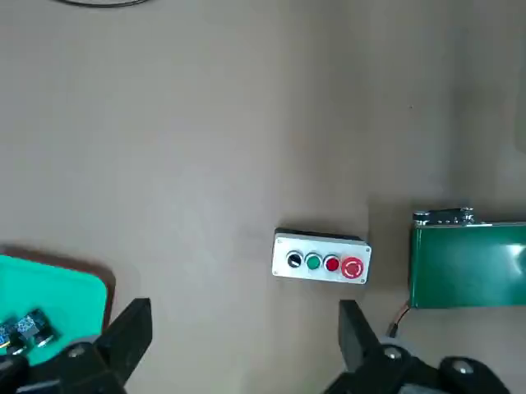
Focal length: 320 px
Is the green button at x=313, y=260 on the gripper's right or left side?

right

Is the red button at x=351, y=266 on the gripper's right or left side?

right

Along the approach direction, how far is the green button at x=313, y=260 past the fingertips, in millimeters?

388

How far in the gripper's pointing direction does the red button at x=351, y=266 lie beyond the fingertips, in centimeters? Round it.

38

